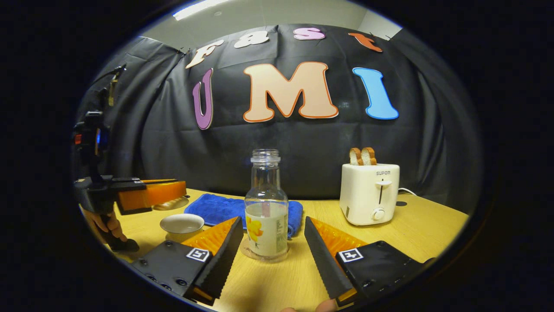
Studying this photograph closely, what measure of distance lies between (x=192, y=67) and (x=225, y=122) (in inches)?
24.54

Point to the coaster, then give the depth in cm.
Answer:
[249,253], 19.5 cm

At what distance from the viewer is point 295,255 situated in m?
0.193

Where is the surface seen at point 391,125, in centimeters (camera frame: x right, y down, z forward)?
(46.0, -15.7, 39.6)

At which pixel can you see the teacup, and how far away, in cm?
(181, 225), 20.9 cm

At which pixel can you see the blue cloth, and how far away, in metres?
(216, 208), 0.354 metres

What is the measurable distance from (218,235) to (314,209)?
0.404 metres

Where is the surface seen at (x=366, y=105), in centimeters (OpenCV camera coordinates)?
(34.8, -23.8, 42.0)

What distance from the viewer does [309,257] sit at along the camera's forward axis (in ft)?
0.605

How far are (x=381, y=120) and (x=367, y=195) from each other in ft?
1.223

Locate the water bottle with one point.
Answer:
(265,208)

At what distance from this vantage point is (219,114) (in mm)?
552

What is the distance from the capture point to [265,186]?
17.6cm

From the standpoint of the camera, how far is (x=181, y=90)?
2.051 feet

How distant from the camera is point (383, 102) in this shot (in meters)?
0.395

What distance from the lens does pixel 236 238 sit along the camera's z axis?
0.358ft

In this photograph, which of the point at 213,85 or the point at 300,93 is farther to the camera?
the point at 213,85

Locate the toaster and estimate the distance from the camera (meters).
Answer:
(369, 193), 0.246 meters

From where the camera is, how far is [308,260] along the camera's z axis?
17.3 cm

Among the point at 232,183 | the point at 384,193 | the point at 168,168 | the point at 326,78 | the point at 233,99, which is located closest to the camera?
the point at 384,193

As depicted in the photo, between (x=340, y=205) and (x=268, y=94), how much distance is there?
21.17 inches

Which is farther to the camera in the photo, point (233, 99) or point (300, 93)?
point (233, 99)
